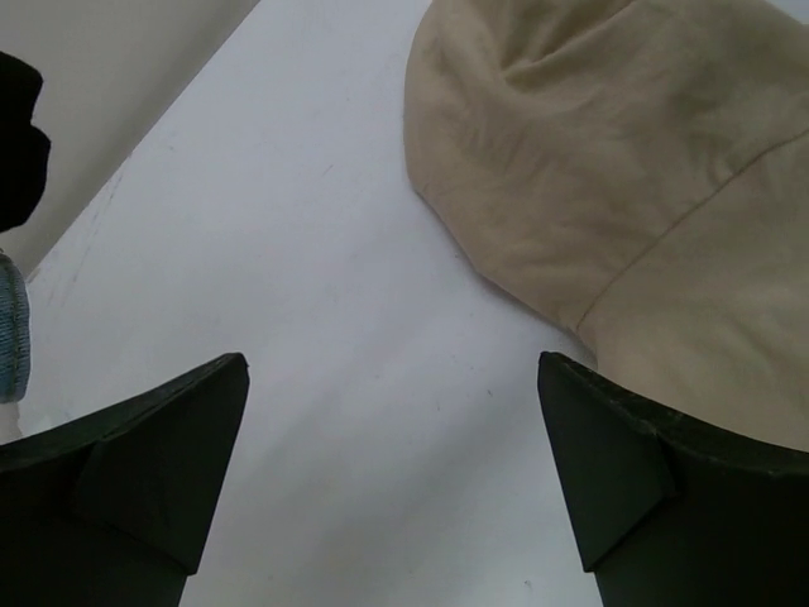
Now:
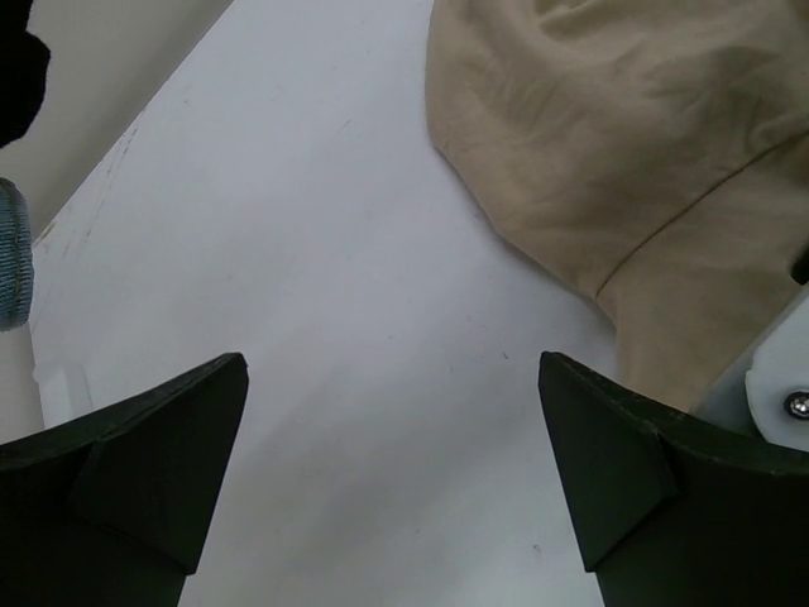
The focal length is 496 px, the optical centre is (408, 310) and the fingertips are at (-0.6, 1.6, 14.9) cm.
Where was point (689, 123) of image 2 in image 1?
[651, 161]
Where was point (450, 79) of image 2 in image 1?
[426, 126]
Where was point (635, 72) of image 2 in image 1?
[594, 119]
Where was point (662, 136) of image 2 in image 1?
[625, 176]
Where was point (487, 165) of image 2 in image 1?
[465, 207]
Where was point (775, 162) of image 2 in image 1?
[737, 190]
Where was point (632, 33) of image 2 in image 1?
[590, 84]
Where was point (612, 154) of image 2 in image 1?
[582, 195]
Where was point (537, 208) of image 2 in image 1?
[516, 246]
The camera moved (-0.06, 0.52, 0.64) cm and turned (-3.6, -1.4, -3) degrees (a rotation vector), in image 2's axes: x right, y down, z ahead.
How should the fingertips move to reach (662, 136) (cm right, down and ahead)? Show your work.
In image 1: (625, 176)
Lens distortion: small
With the camera's turn undone = (625, 176) rotated by (3.6, 1.4, 3) degrees = (652, 153)
Disparity in y = 153 − 136 = 17 px
Pixels from centre = 153 − 310 = -157 px
Depth = (focal length × move down − pixels from centre × move ahead) / disparity = (496 × 0.52 − (-157) × 0.64) / 17 = (257.92 − (-100.48)) / 17 = 358.4 / 17 = 21.1 cm
Right of the camera = (x − centre x) × depth / focal length = (662 − 408) × 21.1 / 496 = 10.8 cm
Down from the camera = (y − centre y) × depth / focal length = (136 − 310) × 21.1 / 496 = -7.4 cm
Offset = (right, down, depth) − fingertips = (10.8, -7.4, 21.1) − (-0.6, 1.6, 14.9) = (11.4, -9.0, 6.2) cm
Between the fingers? no
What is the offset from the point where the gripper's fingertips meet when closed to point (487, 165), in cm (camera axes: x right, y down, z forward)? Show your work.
In image 1: (465, 207)
Lens distortion: small
With the camera's turn undone = (465, 207) rotated by (3.6, 1.4, 3) degrees = (485, 177)
Disparity in y = 177 − 165 = 12 px
Pixels from centre = 177 − 310 = -133 px
Depth = (focal length × move down − pixels from centre × move ahead) / disparity = (496 × 0.52 − (-133) × 0.64) / 12 = (257.92 − (-85.12)) / 12 = 343.04 / 12 = 28.6 cm
Right of the camera = (x − centre x) × depth / focal length = (487 − 408) × 28.6 / 496 = 4.6 cm
Down from the camera = (y − centre y) × depth / focal length = (165 − 310) × 28.6 / 496 = -8.4 cm
Offset = (right, down, depth) − fingertips = (4.6, -8.4, 28.6) − (-0.6, 1.6, 14.9) = (5.2, -10.0, 13.7) cm
Between the fingers? no
